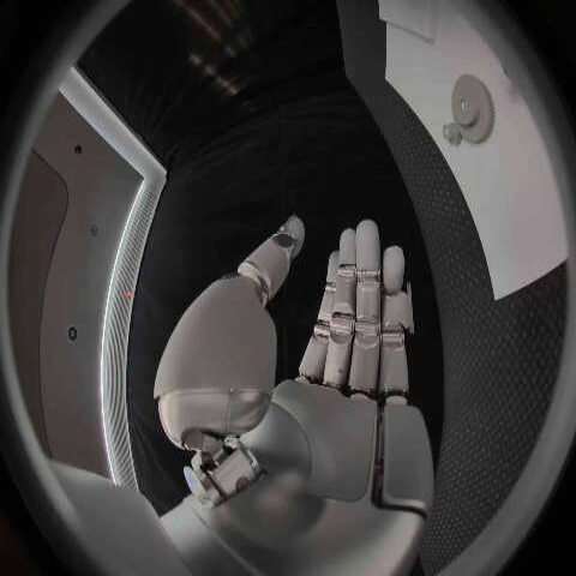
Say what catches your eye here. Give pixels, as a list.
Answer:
- gear (471, 108)

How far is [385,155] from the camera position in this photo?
529 millimetres

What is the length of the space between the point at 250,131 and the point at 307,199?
0.621 m

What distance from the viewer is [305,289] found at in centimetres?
54.0

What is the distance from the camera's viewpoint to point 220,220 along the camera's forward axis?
72.6 cm

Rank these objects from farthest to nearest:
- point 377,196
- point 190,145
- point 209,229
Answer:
point 190,145, point 209,229, point 377,196

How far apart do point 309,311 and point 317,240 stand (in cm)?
19.4

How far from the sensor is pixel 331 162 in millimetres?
591

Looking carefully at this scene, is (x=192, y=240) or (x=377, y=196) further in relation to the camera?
(x=192, y=240)

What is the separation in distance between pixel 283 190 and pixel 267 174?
13.3 cm

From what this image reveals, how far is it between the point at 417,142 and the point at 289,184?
1.733ft

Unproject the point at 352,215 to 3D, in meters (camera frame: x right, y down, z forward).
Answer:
(0.210, -0.203, 0.522)

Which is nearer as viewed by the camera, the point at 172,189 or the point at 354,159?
the point at 354,159

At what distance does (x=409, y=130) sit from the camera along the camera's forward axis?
0.180m

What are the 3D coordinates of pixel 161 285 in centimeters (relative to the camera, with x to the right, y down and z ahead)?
(-79.9, -2.2, 82.9)

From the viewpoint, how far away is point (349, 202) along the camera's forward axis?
21.01 inches

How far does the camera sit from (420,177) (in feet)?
0.607

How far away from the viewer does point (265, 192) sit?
664 mm
